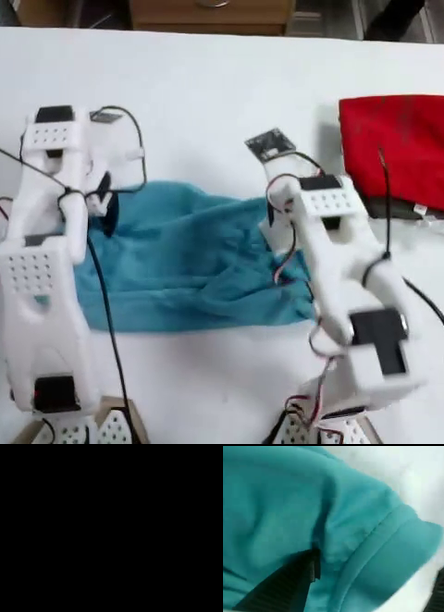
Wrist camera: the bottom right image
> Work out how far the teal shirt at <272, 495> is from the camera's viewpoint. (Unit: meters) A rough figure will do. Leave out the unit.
0.12
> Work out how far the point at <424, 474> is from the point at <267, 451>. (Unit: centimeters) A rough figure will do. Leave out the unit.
9
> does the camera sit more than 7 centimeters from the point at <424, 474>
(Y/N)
Y
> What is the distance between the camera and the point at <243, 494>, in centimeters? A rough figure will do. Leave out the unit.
12
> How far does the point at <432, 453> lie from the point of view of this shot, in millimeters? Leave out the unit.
120
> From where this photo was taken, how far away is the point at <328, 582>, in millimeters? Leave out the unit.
131
